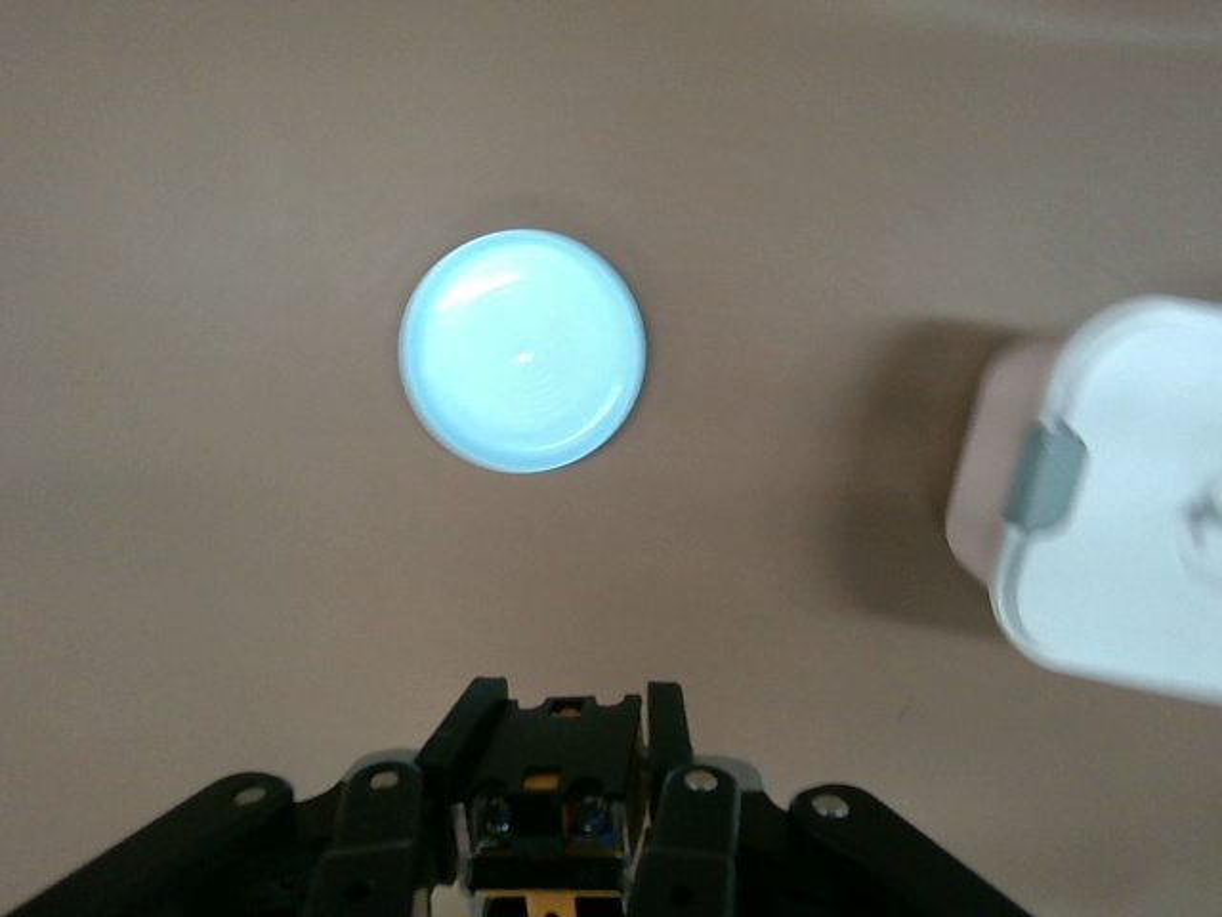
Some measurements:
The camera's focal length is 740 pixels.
Would you say the light blue plate is wider than 450 mm?

No.

